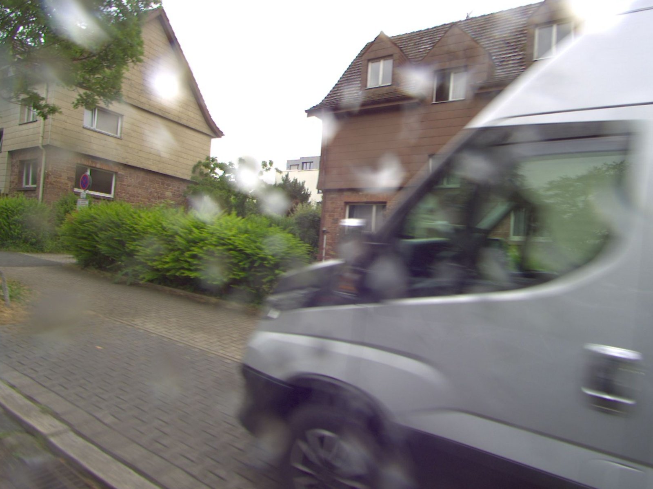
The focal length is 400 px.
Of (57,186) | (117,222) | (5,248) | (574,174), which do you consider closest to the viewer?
(574,174)

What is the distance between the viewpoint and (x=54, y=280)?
8961 mm

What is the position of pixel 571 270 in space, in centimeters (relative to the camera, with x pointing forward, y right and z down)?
(150, 94, 10)

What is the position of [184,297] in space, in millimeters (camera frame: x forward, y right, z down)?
(8329, -2892, 1049)

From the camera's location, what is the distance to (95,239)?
990cm

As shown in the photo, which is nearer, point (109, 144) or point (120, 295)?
point (120, 295)

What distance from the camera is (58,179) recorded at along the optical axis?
57.5ft

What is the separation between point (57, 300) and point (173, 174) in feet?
52.5

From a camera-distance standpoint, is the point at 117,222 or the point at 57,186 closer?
the point at 117,222

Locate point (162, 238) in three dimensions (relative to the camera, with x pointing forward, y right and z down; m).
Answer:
(8.94, -3.56, -0.11)

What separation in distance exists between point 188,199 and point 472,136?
75.1ft

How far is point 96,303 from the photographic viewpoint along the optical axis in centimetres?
706

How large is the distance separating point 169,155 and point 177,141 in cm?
92

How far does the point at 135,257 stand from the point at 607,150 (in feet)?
30.7

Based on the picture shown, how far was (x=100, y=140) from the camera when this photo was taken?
18.7m

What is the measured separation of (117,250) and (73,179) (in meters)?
10.4

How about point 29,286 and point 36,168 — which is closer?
point 29,286

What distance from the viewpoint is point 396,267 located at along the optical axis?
181cm

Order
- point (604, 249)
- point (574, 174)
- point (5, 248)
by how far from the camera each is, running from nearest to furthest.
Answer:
point (604, 249) < point (574, 174) < point (5, 248)

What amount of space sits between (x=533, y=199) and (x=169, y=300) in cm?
753

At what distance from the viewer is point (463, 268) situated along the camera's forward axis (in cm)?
164

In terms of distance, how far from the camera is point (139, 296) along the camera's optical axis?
26.1 feet

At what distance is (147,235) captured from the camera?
921 cm
